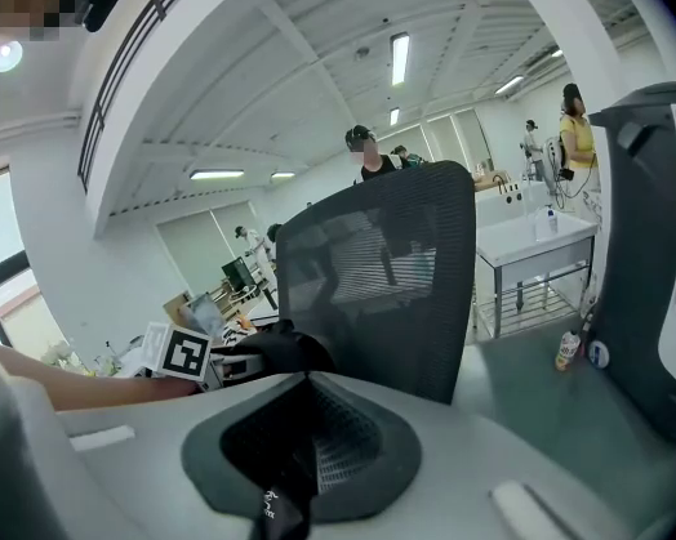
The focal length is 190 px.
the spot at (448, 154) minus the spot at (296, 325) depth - 427 cm
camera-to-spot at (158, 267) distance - 286 cm
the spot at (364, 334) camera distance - 27 cm
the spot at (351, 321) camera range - 30 cm
